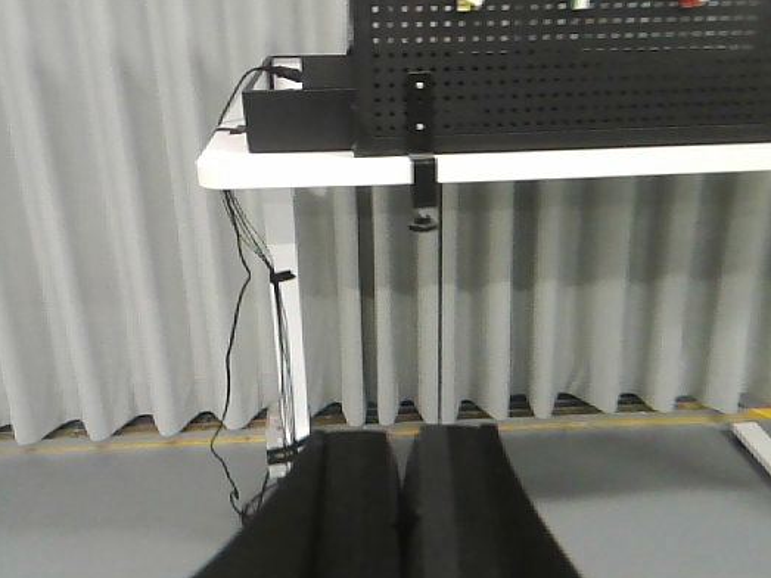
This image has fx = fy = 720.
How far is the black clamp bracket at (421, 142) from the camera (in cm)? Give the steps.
Actual size: about 18.0 cm
Endpoints: (418, 72), (426, 231)
Size in the image = sqrt((426 - 418)^2 + (231 - 72)^2) = 159 px
Distance = focal length * actual size / size in the image = 720 * 18.0 / 159 = 81.5 cm
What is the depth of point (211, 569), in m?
0.08
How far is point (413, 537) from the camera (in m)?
0.09
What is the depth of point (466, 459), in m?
0.10
